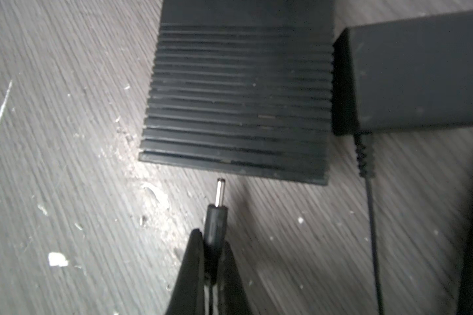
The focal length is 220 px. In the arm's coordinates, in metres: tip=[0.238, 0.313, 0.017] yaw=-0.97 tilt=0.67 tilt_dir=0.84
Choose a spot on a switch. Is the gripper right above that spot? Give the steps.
Switch: at (241, 98)
Going straight down, the gripper lands at: (219, 252)
Error right in the picture ≈ 0.012 m
Error up in the picture ≈ 0.057 m
Picture right, in the arm's axes = (cos(yaw), sin(yaw)) = (cos(-0.97), sin(-0.97)) = (0.565, -0.825)
Picture up, in the arm's axes = (-sin(yaw), cos(yaw)) = (0.825, 0.565)
Move = error right · picture right + error up · picture up = 0.012 · (0.565, -0.825) + 0.057 · (0.825, 0.565) = (0.054, 0.022) m
New position = tip + move = (0.238, 0.313) + (0.054, 0.022) = (0.292, 0.335) m
Length of the move = √(0.054² + 0.022²) = 0.058 m
Lined up (within 0.02 m)? 0.058 ≥ 0.02, so no
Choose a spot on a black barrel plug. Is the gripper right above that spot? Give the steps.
Black barrel plug: at (215, 217)
Going straight down, the gripper lands at: (219, 252)
Error right in the picture ≈ 0.002 m
Error up in the picture ≈ 0.017 m
Picture right, in the arm's axes = (cos(yaw), sin(yaw)) = (cos(-0.97), sin(-0.97)) = (0.565, -0.825)
Picture up, in the arm's axes = (-sin(yaw), cos(yaw)) = (0.825, 0.565)
Move = error right · picture right + error up · picture up = 0.002 · (0.565, -0.825) + 0.017 · (0.825, 0.565) = (0.015, 0.008) m
New position = tip + move = (0.238, 0.313) + (0.015, 0.008) = (0.253, 0.321) m
Length of the move = √(0.015² + 0.008²) = 0.017 m
Lined up (within 0.02 m)? 0.017 < 0.02, so yes
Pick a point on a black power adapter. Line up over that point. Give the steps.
Black power adapter: at (432, 70)
Going straight down, the gripper lands at: (219, 252)
Error right in the picture ≈ 0.075 m
Error up in the picture ≈ 0.061 m
Picture right, in the arm's axes = (cos(yaw), sin(yaw)) = (cos(-0.97), sin(-0.97)) = (0.565, -0.825)
Picture up, in the arm's axes = (-sin(yaw), cos(yaw)) = (0.825, 0.565)
Move = error right · picture right + error up · picture up = 0.075 · (0.565, -0.825) + 0.061 · (0.825, 0.565) = (0.093, -0.027) m
New position = tip + move = (0.238, 0.313) + (0.093, -0.027) = (0.331, 0.286) m
Length of the move = √(0.093² + (-0.027)²) = 0.097 m
Lined up to begin with (within 0.02 m)? 0.097 ≥ 0.02, so no
